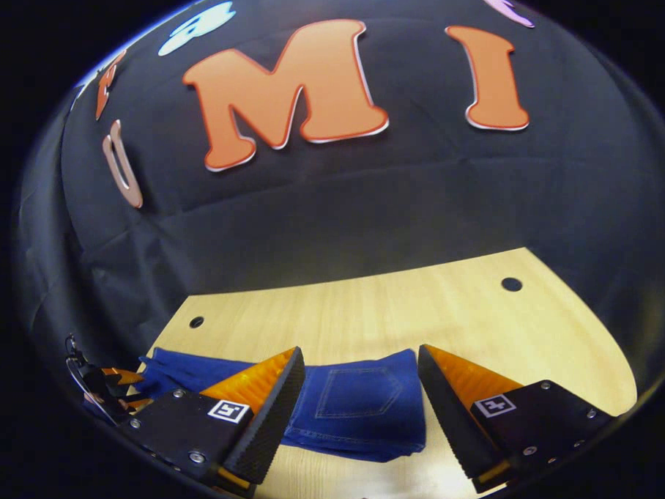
Q1. Checking: how far is pixel 166,212 from my camera right now?
A1. approximately 48.4 centimeters

Q2. If you stretched a string from the table @ 395,304 straight to the back pocket @ 354,395, how long would it be?
A2. approximately 25.8 centimeters

Q3. What's the 3D distance pixel 208,300 to pixel 173,214?
A3. approximately 36.2 centimeters

